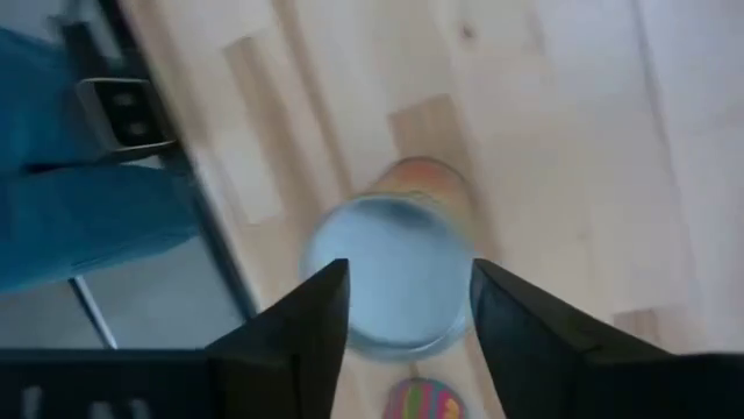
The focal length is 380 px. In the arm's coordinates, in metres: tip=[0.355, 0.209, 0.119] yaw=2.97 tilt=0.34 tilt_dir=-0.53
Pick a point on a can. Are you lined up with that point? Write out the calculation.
Can: at (393, 326)
Going straight down, the gripper lands at: (428, 252)
Error right in the image ≈ -0.012 m
Error up in the image ≈ -0.030 m
Image right, in the arm's axes = (cos(yaw), sin(yaw)) = (cos(2.97), sin(2.97)) = (-0.985, 0.171)
Image up, in the arm's axes = (-sin(yaw), cos(yaw)) = (-0.171, -0.985)
Move = error right · image right + error up · image up = -0.012 · (-0.985, 0.171) + (-0.030) · (-0.171, -0.985) = (0.017, 0.027) m
Target = tip + move = (0.355, 0.209) + (0.017, 0.027) = (0.372, 0.236) m
Length of the move = √(0.017² + 0.027²) = 0.032 m
Lined up (within 0.02 m)? 0.032 ≥ 0.02, so no
